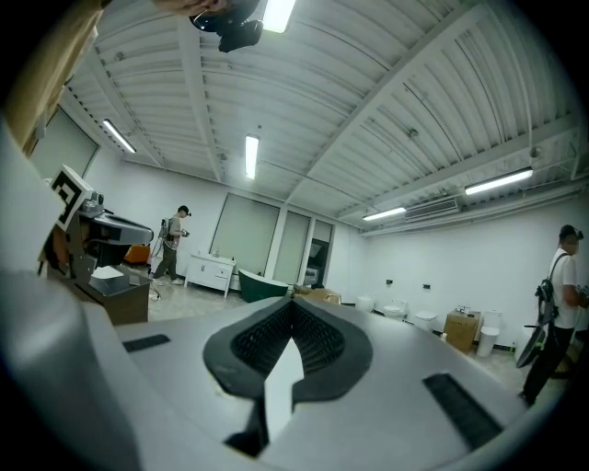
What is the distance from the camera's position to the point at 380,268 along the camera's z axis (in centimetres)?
390.6

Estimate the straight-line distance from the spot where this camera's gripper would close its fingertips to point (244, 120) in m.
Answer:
2.38

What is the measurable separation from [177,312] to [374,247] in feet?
17.62

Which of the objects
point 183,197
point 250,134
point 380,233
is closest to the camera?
point 250,134

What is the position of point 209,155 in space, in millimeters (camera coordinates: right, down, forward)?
(-1643, -1495, 2268)

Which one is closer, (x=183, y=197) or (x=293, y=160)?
(x=293, y=160)

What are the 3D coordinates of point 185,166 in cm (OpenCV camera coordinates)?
(-297.8, -180.4, 304.4)

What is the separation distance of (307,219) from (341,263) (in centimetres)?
182.3

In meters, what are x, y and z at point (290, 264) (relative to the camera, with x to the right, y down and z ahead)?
(-0.088, 0.978, 3.998)

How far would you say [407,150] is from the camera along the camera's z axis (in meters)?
1.48

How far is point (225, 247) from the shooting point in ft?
11.49

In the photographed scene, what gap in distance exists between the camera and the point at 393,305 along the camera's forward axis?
2.96m

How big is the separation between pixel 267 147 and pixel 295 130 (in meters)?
0.66

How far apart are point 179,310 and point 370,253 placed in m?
5.28

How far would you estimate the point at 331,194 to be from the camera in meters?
3.29

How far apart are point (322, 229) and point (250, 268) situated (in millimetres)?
2524

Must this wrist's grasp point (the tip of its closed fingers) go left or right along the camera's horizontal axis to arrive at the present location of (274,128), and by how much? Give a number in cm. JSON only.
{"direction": "left", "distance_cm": 26.3}

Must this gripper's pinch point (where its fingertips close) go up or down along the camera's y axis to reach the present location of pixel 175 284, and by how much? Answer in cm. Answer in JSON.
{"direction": "down", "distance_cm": 114.0}

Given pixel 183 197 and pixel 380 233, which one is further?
pixel 380 233

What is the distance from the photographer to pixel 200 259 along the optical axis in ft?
8.94

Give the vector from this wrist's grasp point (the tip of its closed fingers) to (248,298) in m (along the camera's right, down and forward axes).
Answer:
(-1.033, 1.495, 2.809)

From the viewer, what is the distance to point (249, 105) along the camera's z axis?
1.39 metres

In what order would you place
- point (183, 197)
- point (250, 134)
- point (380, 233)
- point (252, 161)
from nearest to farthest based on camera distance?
point (250, 134), point (252, 161), point (183, 197), point (380, 233)

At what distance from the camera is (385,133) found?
1390 mm

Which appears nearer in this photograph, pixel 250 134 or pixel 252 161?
pixel 250 134

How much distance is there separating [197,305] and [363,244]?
5.08m

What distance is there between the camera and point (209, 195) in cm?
348.8
